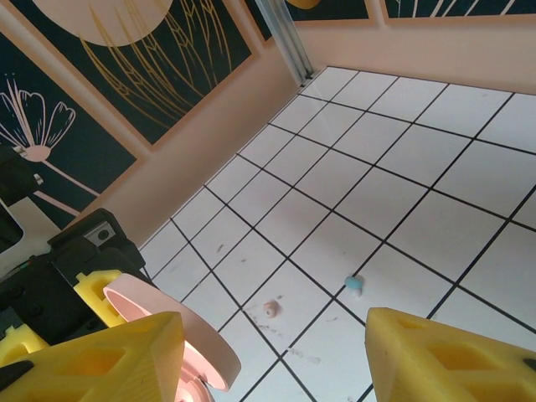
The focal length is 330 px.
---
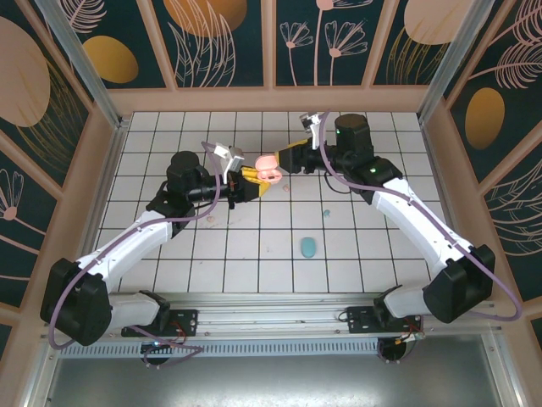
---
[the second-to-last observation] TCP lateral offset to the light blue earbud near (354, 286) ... right by 105 mm
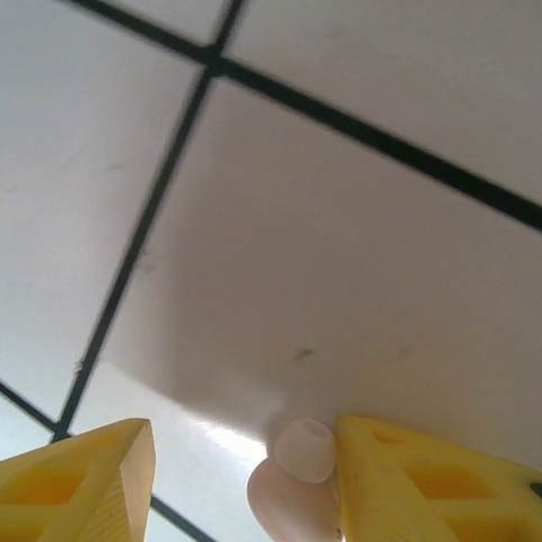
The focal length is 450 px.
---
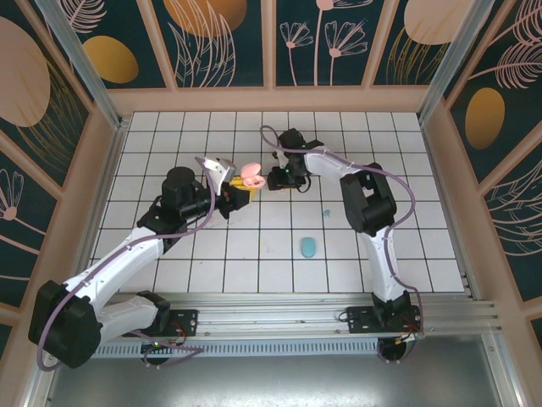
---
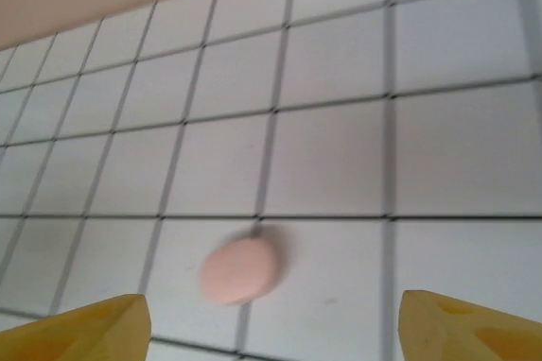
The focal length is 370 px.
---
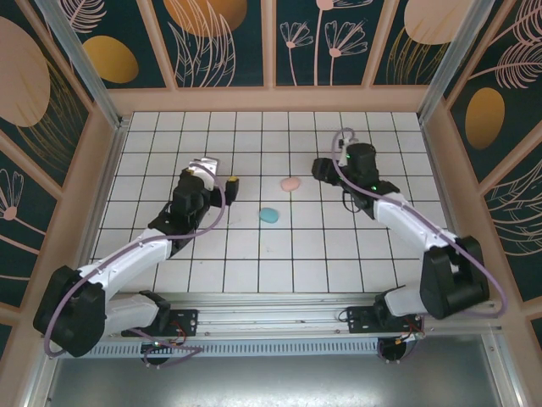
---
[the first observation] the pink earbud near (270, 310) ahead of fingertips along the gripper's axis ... 275 mm
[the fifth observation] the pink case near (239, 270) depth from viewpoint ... 259 mm
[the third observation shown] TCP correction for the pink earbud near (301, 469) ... right by 12 mm, down by 1 mm
